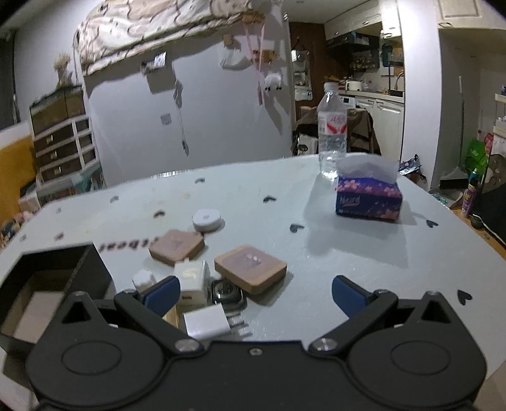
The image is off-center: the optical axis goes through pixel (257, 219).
Query: Estimate the camera-relative 3D coordinates of the white round disc. Units: millimeters. Axes: x right, y down, z forward.
Result: (-87, 1, 389)
Query: Where in 3D space is the dark smartwatch, relative to the camera? Use the camera axes x right, y down, z forward and give the answer in millimeters.
Result: (-36, 85, 250)
Query: Camera-frame coordinates of the white plug adapter (x right, y down, z forward), in millimeters?
Result: (-49, 100, 203)
